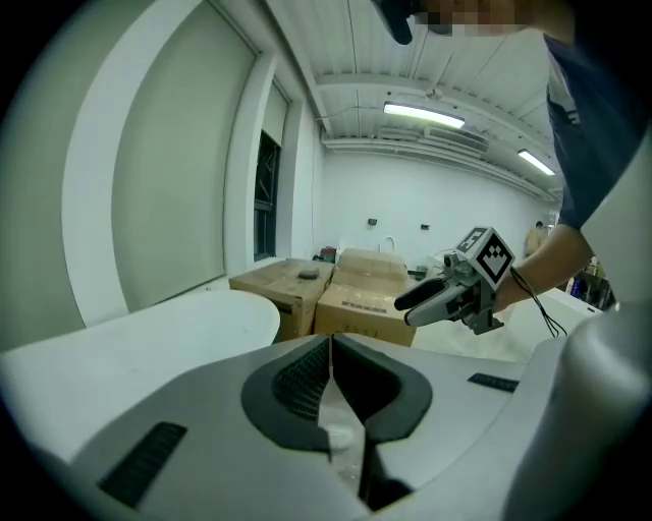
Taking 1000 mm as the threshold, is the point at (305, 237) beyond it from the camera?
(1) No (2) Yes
(2)
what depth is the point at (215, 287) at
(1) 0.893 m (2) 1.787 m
(1)
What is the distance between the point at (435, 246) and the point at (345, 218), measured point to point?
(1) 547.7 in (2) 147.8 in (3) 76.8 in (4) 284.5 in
(3)
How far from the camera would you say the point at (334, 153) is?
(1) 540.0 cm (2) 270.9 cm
(2)
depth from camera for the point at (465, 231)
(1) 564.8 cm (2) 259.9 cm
(2)
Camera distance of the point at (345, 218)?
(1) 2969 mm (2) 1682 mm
(1)
